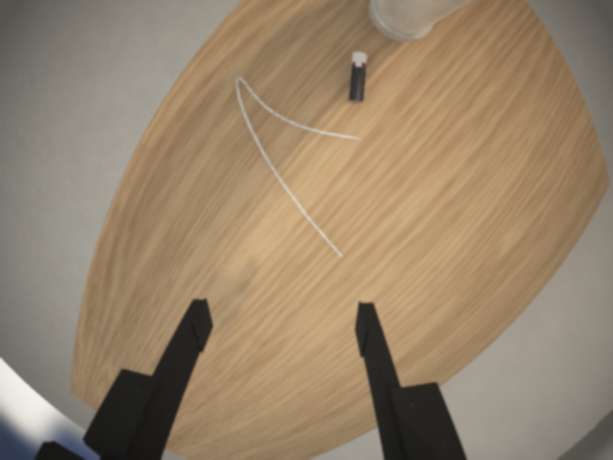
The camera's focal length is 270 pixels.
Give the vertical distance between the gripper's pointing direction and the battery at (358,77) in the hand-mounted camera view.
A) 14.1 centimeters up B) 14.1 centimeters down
A

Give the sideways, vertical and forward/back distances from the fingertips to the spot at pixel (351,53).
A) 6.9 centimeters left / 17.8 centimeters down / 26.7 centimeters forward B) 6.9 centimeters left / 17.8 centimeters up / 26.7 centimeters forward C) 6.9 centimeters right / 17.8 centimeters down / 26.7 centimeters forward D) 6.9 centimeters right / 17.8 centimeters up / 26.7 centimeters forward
D

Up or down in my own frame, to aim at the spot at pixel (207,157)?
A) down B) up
B

